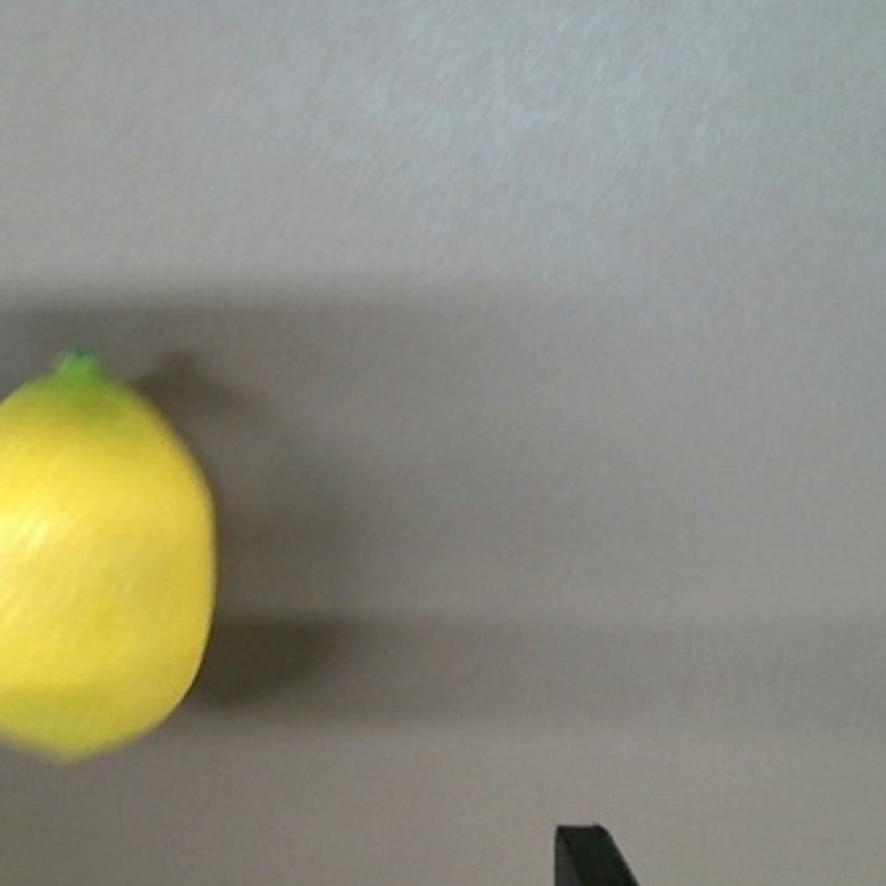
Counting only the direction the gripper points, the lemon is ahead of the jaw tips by 0.034 m.
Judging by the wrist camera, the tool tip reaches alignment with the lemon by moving up.
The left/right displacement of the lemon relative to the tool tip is 0.037 m to the left.
